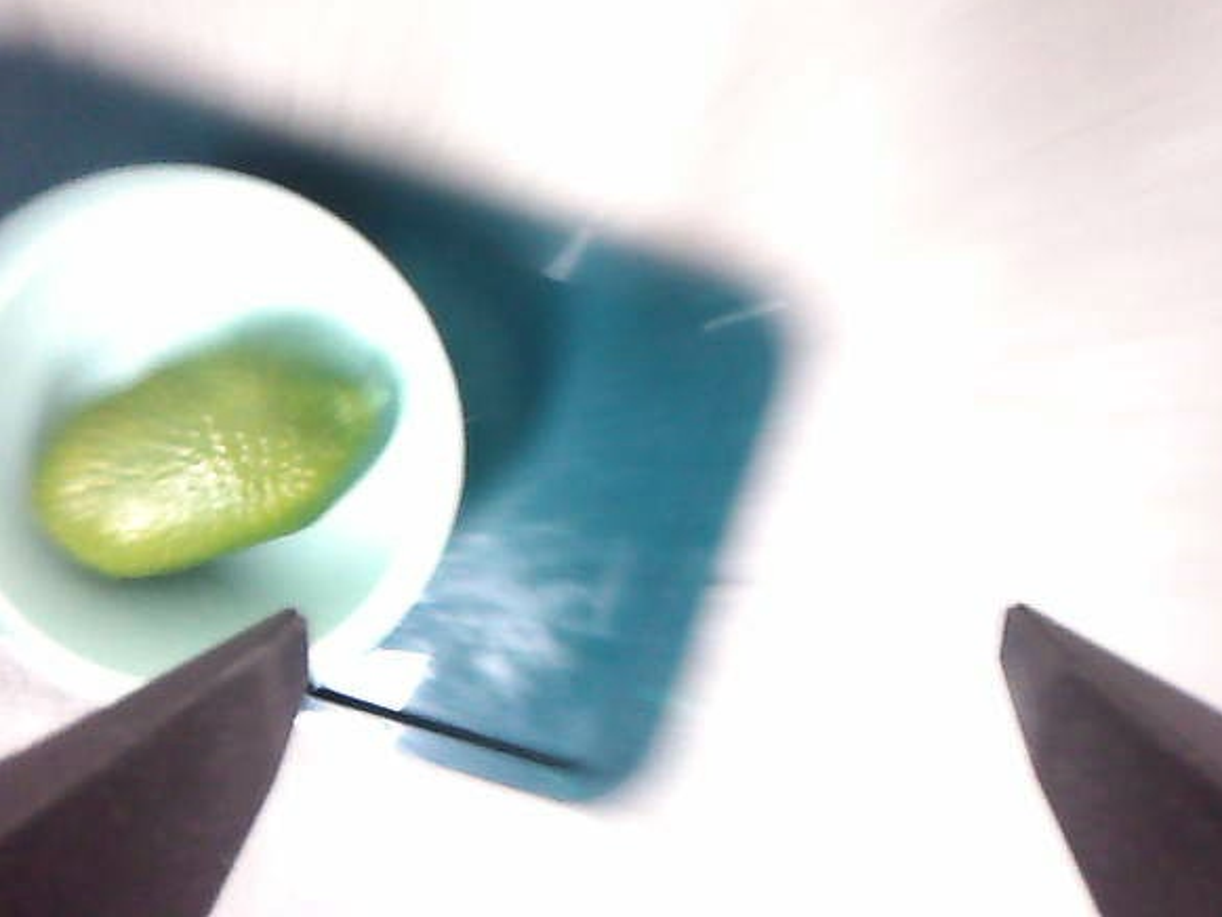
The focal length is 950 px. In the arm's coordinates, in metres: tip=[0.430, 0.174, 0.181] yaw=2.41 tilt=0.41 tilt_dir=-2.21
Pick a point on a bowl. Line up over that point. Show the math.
Bowl: pixel (409, 350)
Where the gripper would land: (674, 532)
Offset right in the picture: about -0.069 m
Offset up in the picture: about 0.048 m
Picture right, in the arm's axes = (cos(yaw), sin(yaw)) = (cos(2.41), sin(2.41)) = (-0.744, 0.668)
Picture up, in the arm's axes = (-sin(yaw), cos(yaw)) = (-0.668, -0.744)
Move = offset right * picture right + offset up * picture up = -0.069 * (-0.744, 0.668) + 0.048 * (-0.668, -0.744) = (0.019, -0.082) m
Goal = tip + move = (0.430, 0.174) + (0.019, -0.082) = (0.449, 0.092) m
Length of the move = sqrt(0.019^2 + (-0.082)^2) = 0.084 m
Lined up to begin with (within 0.02 m)? 0.084 >= 0.02, so no
